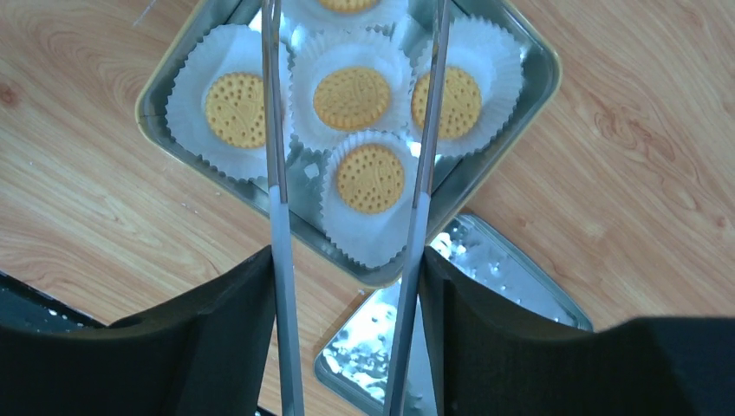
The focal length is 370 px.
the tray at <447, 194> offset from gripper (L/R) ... Right: 2.5 inches
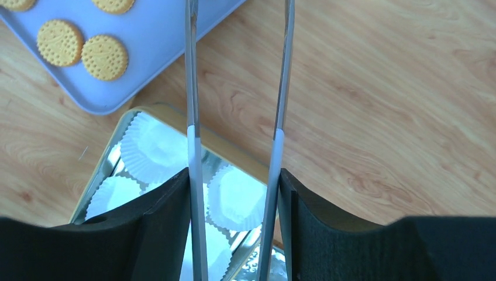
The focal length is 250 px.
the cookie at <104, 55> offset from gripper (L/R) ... Left: 5.8 inches
